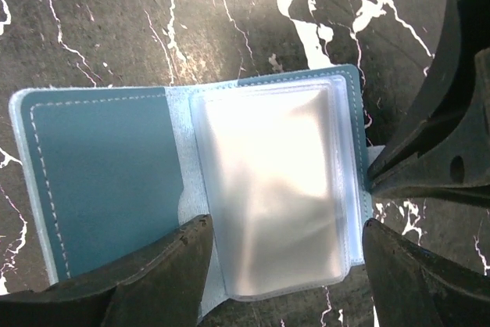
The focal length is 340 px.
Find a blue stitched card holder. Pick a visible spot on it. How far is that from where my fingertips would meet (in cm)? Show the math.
Where the fingertips would meet: pixel (286, 223), depth ≈ 14.9 cm
Blue stitched card holder: pixel (241, 150), depth ≈ 14.5 cm
Ahead = object depth - fingertip depth = 14.5 - 14.9 = -0.4 cm
Right of the fingertips ≈ -1.9 cm
Down from the fingertips ≈ -3.2 cm
Straight-line distance = sqrt(ahead^2 + right^2 + down^2) = sqrt((-0.4)^2 + (-1.9)^2 + (-3.2)^2) = 3.7 cm
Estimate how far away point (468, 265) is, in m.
0.207
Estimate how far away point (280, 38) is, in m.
0.157
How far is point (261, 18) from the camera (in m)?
0.154
